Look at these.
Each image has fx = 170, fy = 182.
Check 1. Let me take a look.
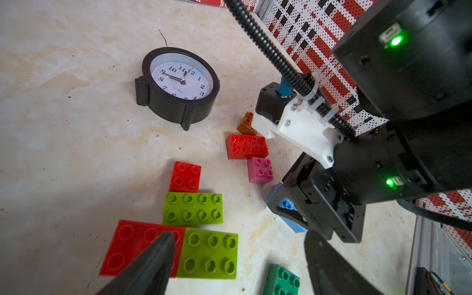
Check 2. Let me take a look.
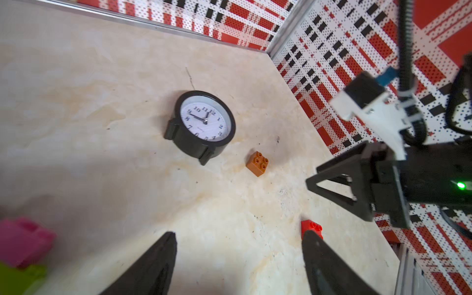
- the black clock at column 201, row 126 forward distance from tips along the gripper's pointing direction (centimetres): 19
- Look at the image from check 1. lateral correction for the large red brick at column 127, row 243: left
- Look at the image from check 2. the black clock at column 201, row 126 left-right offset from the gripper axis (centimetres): 6 left
